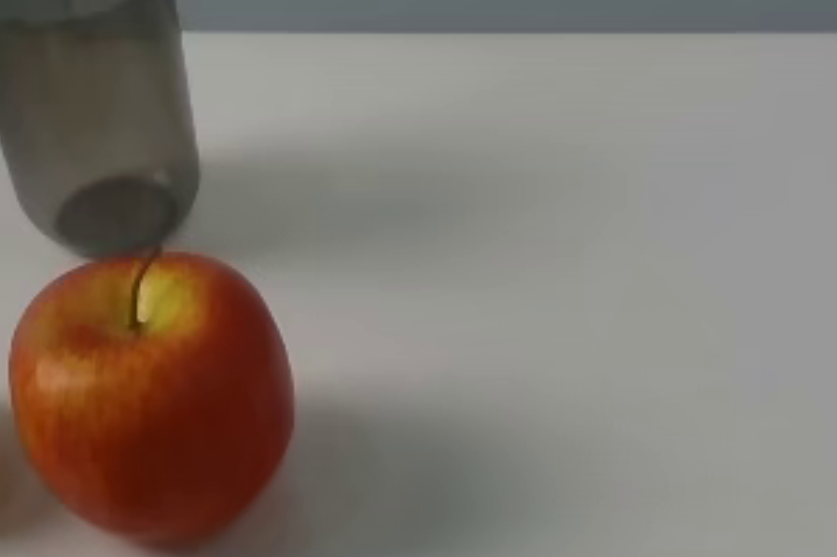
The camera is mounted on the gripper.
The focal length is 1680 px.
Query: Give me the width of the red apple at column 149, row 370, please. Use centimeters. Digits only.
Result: 7.6
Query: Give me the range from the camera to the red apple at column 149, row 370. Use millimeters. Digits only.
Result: 446
